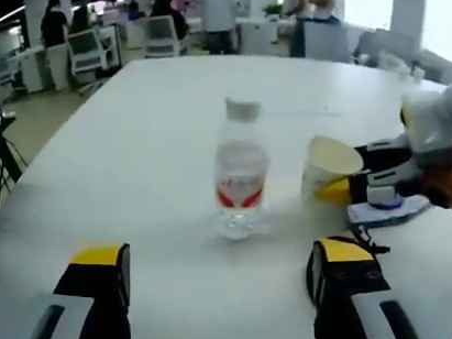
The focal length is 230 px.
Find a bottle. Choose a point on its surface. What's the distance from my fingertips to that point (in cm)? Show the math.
Where the fingertips would meet: at (210, 236), depth ≈ 12.4 cm
Bottle: at (241, 157), depth ≈ 20.6 cm
Ahead = object depth - fingertip depth = 20.6 - 12.4 = 8.2 cm
Right of the fingertips ≈ 2.6 cm
Down from the fingertips ≈ -4.0 cm
Distance = √(ahead² + right² + down²) = √(8.2² + 2.6² + (-4.0)²) = 9.5 cm
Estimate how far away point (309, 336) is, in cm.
16.4
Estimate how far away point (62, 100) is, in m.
2.619
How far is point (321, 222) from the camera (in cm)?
28.7
